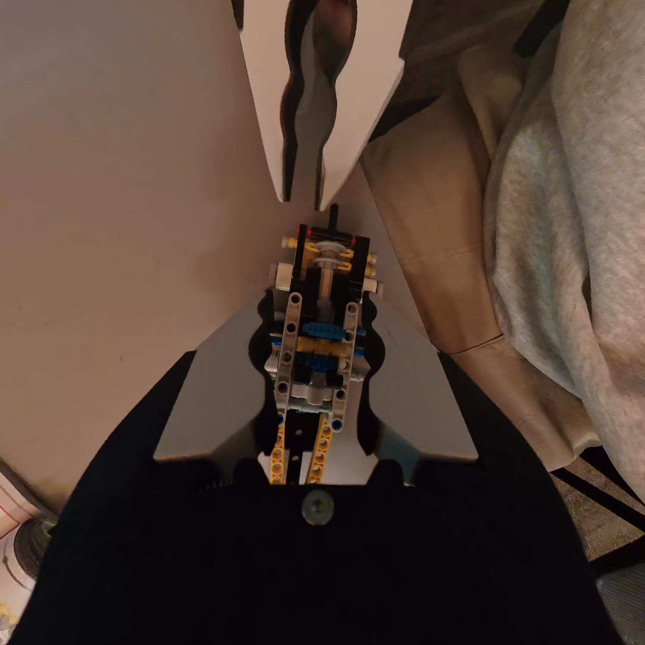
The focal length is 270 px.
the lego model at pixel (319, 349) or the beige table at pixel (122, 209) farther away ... The beige table
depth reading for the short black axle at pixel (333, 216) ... 16.1 cm
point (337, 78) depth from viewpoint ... 10.8 cm
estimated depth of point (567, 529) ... 5.1 cm
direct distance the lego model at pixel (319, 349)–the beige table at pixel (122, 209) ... 15.0 cm
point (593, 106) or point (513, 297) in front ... Point (593, 106)
